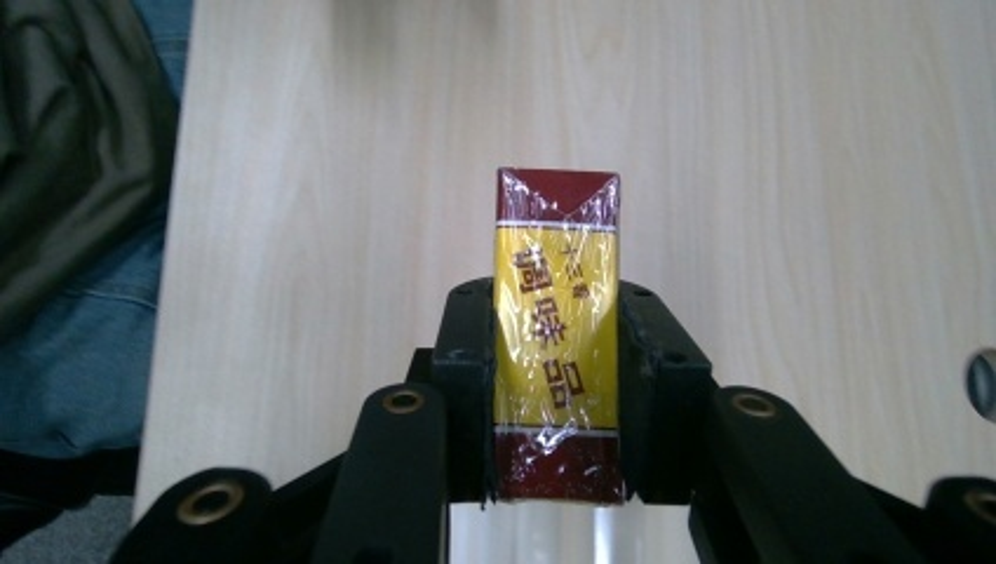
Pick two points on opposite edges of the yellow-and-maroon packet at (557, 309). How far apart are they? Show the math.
True span ≈ 5.6 cm
Endpoints: (557, 172), (557, 499)
Span in pixels = 499 - 172 = 327 px
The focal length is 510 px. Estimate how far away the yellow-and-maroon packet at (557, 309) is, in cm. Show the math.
Distance from the camera = focal length * true span / span in pixels = 510 * 5.6 / 327 = 8.7 cm
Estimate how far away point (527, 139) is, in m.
0.31
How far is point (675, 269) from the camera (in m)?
0.31
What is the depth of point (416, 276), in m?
0.29
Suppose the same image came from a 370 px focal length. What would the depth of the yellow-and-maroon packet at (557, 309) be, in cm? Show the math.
Distance from the camera = focal length * true span / span in pixels = 370 * 5.6 / 327 = 6.3 cm
